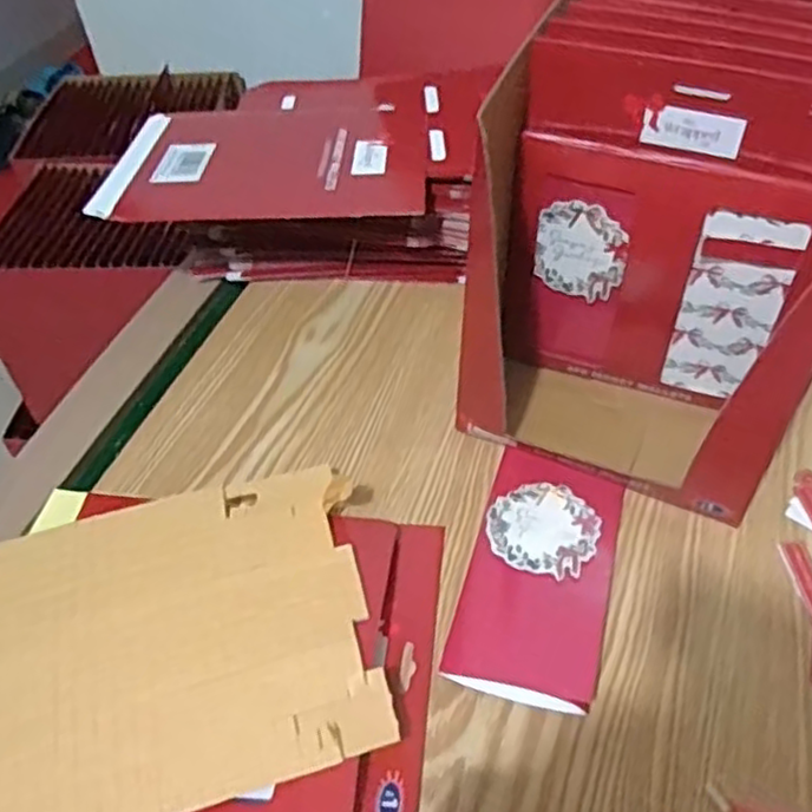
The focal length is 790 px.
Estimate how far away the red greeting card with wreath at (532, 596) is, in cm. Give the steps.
Edge pixels: (579, 467), (509, 700)
Physical span: about 14.8 cm
Span in pixels = sqrt((579 - 509)^2 + (700 - 467)^2) = 243 px
Depth = focal length * physical span / span in pixels = 790 * 14.8 / 243 = 48.1 cm
